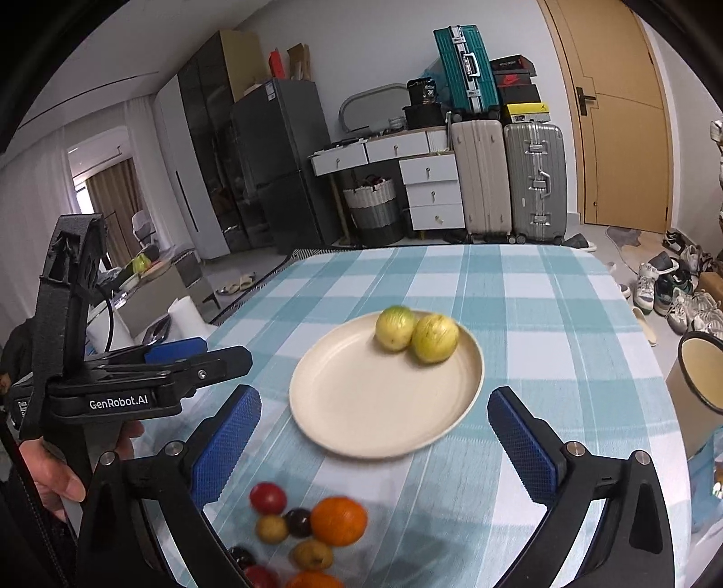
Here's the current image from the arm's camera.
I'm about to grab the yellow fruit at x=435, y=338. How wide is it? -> 4.5 cm.
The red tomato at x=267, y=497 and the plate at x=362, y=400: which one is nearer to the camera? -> The red tomato.
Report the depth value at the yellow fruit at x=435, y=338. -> 26.5 cm.
